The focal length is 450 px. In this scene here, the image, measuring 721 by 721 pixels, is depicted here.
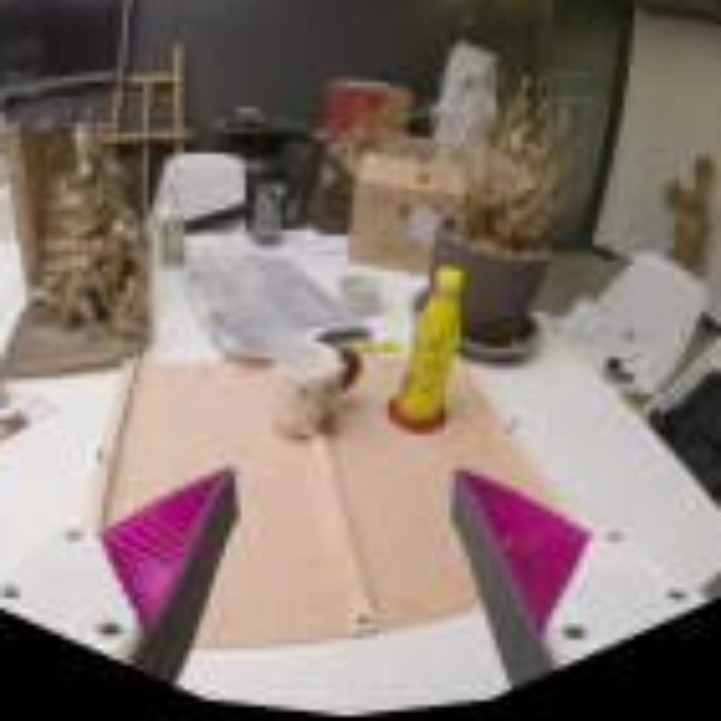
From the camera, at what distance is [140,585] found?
88 mm

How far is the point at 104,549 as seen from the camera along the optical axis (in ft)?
0.312

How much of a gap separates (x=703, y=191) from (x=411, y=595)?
369.3cm

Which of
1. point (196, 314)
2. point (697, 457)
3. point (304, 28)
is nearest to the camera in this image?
point (196, 314)

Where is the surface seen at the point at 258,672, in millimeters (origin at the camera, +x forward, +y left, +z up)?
(328, 90, -294)

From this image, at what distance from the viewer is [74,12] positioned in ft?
4.781

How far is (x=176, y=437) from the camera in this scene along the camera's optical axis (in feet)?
1.833

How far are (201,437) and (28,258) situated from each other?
1.469 ft

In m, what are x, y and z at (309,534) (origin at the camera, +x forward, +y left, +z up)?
(0.472, 0.055, -0.195)

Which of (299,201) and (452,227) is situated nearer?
(452,227)

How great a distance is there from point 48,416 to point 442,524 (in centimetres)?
56.0

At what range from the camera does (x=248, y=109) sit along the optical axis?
6.208ft

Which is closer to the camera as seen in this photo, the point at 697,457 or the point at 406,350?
the point at 406,350

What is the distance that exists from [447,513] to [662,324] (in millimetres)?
1327

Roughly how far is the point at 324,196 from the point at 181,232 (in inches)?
56.04

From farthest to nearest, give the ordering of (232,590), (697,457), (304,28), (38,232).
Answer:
(304,28)
(697,457)
(38,232)
(232,590)

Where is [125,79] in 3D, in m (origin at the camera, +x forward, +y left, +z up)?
(1.850, 1.309, 1.518)

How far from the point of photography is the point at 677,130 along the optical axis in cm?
278.0

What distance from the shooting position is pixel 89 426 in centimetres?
54.0

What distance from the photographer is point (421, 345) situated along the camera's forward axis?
1.906 feet

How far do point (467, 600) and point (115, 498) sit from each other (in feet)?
1.350

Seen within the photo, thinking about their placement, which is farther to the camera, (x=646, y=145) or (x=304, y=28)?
(x=646, y=145)

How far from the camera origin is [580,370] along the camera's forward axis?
822mm
